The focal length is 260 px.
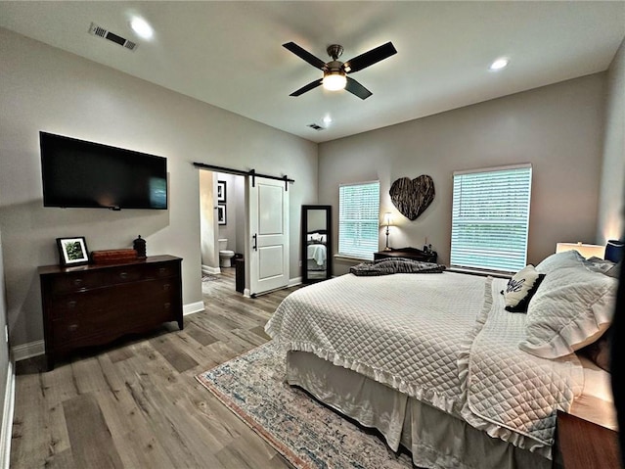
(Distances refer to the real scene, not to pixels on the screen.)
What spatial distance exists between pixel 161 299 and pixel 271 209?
2.30 meters

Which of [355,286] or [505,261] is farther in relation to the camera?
[505,261]

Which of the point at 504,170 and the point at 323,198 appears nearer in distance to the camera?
the point at 504,170

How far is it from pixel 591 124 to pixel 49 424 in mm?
5571

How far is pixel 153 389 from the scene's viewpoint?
6.92 feet

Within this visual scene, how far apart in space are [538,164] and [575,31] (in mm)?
1420

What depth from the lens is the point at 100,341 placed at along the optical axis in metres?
2.53

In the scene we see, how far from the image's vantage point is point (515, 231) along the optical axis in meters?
3.45

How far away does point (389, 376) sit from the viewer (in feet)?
5.16

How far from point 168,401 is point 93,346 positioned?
3.86 ft

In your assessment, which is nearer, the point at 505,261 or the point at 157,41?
the point at 157,41

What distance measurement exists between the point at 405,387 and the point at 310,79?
3184 millimetres

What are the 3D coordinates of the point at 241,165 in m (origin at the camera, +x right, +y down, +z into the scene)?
(-1.13, -1.08, 4.18)

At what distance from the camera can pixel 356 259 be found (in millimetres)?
5127

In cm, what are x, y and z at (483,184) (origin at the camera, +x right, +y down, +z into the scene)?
(236, -69, 365)

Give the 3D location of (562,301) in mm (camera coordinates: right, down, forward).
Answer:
(1204, 320, 1275)

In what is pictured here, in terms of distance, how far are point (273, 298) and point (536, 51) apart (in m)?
4.42

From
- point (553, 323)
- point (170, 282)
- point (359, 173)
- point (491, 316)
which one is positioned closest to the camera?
point (553, 323)

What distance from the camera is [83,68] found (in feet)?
8.96

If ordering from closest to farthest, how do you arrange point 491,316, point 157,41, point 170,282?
point 491,316
point 157,41
point 170,282

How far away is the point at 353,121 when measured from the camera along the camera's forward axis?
4.37m

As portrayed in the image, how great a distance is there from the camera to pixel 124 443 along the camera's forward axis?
1.64 m

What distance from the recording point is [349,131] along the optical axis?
4876 mm
